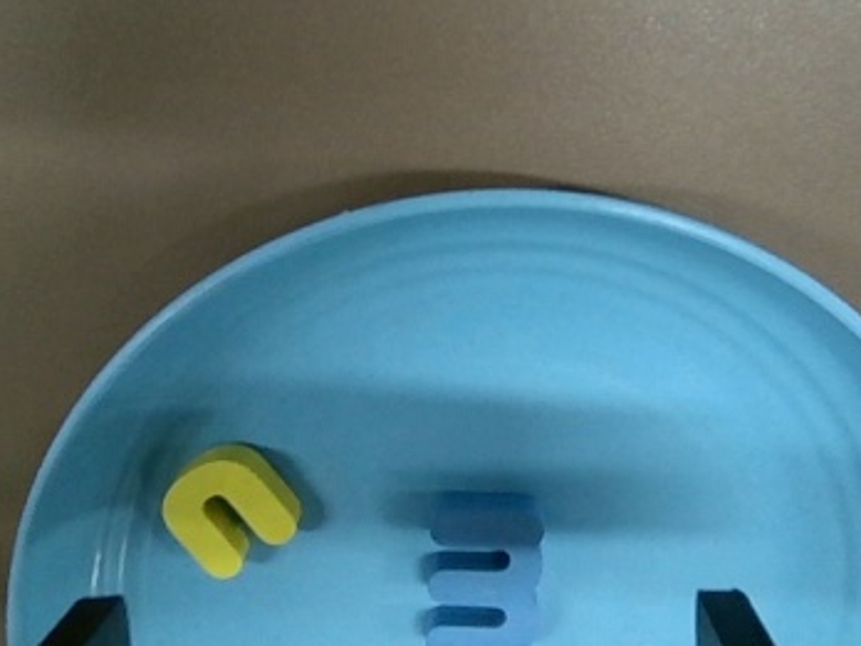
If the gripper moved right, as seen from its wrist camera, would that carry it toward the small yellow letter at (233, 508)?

no

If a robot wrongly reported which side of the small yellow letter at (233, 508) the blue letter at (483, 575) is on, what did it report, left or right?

left

